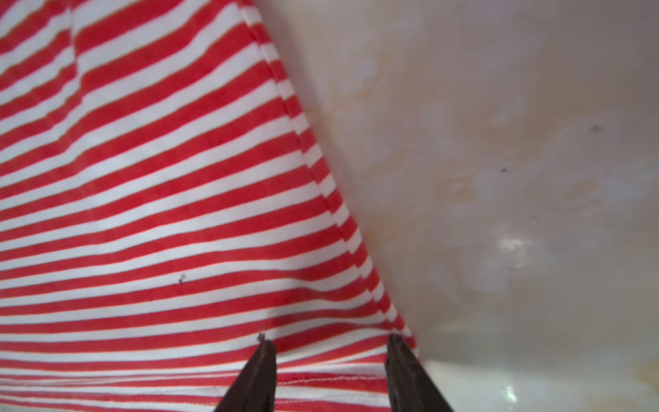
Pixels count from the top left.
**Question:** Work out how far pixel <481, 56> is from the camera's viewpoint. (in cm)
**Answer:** 6.4 centimetres

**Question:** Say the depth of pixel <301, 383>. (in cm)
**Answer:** 11.5 centimetres

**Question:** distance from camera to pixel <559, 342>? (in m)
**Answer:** 0.081 metres

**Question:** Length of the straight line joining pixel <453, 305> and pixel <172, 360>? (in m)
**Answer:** 0.133 metres

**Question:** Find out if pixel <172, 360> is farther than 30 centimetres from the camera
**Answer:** no

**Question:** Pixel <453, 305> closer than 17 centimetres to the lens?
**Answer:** yes

